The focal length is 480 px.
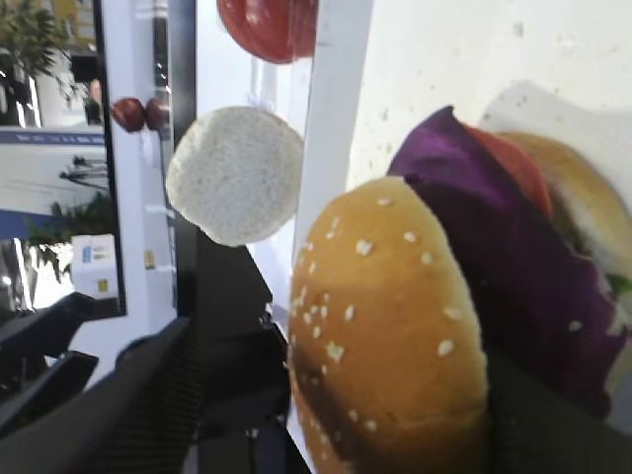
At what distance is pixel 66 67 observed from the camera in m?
4.685

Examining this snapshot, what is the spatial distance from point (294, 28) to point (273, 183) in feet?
0.298

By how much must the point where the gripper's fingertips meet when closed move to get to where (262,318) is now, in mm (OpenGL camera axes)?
(-60, -71, -400)

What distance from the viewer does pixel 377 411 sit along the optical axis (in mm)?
91

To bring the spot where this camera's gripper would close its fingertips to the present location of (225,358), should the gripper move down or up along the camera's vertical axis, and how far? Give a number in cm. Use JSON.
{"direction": "down", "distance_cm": 9.8}

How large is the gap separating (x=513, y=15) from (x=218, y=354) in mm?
401

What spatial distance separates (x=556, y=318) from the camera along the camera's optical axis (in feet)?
0.353

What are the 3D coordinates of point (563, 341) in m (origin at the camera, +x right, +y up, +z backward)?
(0.054, -0.026, -0.108)

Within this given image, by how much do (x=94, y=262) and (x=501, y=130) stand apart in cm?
199.7

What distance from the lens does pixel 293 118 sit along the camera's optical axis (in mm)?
328

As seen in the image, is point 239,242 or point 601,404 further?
point 239,242

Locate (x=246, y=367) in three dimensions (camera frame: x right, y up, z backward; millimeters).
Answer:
(-69, -140, -466)

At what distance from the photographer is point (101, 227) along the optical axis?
4531 millimetres

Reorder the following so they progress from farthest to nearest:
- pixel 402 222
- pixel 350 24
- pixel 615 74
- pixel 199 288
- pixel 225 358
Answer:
pixel 199 288, pixel 225 358, pixel 350 24, pixel 615 74, pixel 402 222

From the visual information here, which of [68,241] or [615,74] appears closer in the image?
[615,74]

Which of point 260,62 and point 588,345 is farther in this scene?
point 260,62

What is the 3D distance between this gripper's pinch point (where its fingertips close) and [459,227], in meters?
0.048

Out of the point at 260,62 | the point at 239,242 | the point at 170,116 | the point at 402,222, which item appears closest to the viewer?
the point at 402,222

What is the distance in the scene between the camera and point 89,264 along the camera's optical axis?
1905 millimetres

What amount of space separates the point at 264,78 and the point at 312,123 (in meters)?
0.161

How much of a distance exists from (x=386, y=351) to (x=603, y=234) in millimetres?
66

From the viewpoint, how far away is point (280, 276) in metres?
0.405

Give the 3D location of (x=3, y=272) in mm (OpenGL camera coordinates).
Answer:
(-2872, -455, -4434)

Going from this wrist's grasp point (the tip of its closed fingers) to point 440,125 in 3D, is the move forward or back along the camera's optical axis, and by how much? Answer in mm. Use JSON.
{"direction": "forward", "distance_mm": 25}

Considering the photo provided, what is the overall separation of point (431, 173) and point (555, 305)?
0.049 m

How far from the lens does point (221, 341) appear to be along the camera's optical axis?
0.485m

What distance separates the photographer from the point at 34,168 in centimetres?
438.7
